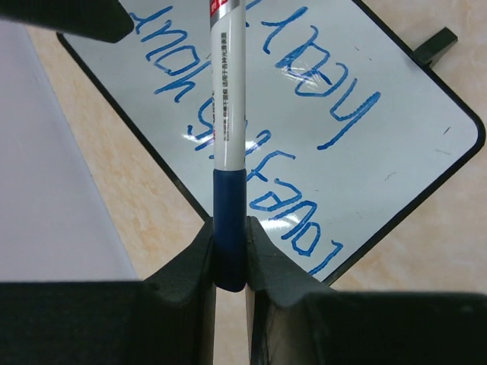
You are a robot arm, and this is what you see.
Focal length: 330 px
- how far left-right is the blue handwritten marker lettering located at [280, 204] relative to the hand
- About 1.4 in to the right, I think.
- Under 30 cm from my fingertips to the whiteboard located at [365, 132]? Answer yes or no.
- yes
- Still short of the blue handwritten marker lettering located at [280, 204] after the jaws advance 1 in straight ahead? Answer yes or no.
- yes
